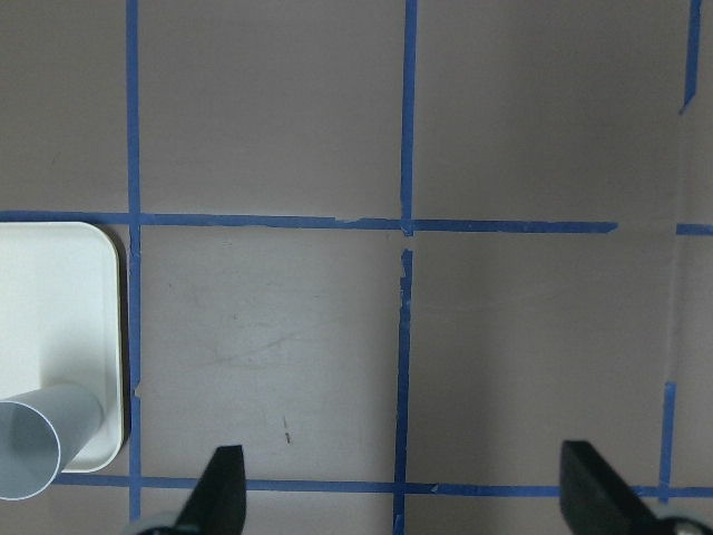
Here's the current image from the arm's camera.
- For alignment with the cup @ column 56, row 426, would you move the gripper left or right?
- Left
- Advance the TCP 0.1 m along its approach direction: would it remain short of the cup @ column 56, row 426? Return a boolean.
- True
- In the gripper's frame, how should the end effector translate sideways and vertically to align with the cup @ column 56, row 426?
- Left 0.242 m, then down 0.086 m
